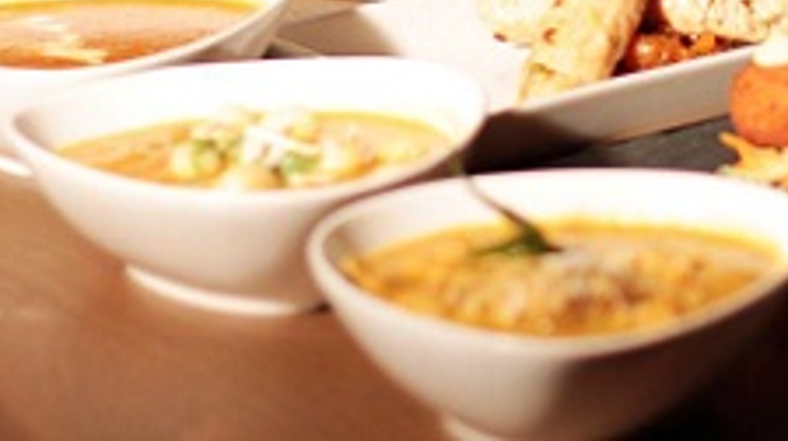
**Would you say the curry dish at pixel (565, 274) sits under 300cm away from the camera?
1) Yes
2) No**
1)

